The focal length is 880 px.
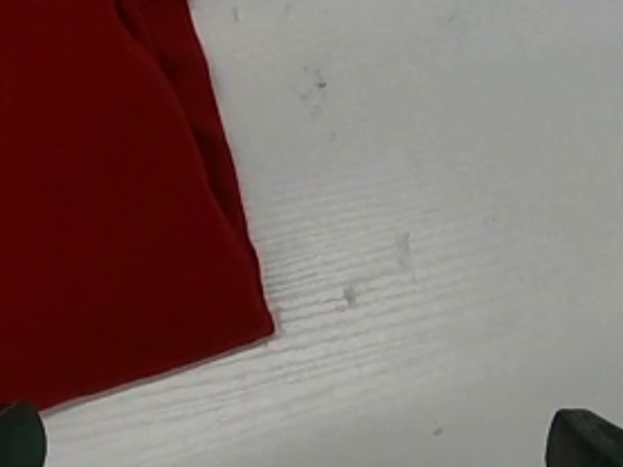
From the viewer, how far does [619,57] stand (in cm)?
35.9

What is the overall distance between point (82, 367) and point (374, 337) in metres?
0.110

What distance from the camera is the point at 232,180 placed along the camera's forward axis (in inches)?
13.64

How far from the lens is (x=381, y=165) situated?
352 mm

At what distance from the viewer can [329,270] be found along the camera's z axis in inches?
13.58

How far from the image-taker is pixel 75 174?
0.310m

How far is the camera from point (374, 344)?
340 millimetres

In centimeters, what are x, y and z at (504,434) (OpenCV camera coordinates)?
(7.5, 7.8, 33.3)

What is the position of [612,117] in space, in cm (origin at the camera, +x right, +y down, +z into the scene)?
(12.1, -4.6, 35.5)

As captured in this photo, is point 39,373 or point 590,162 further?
point 590,162

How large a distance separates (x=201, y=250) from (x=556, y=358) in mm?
143

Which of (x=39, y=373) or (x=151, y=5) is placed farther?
(x=151, y=5)

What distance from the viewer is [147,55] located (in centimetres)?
32.6

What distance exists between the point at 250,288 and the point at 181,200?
0.040 m

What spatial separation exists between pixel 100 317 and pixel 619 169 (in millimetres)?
209

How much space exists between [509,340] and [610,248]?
55 millimetres

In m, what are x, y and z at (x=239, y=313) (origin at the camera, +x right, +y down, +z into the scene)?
(-0.026, 0.029, 0.317)

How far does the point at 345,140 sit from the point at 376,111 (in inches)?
0.68

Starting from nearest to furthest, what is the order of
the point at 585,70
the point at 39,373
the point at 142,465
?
the point at 39,373, the point at 142,465, the point at 585,70

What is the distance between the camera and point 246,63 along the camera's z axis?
360mm

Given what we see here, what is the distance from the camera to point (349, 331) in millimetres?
341

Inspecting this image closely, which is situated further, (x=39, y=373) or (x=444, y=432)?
(x=444, y=432)

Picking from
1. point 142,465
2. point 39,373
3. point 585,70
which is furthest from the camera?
point 585,70
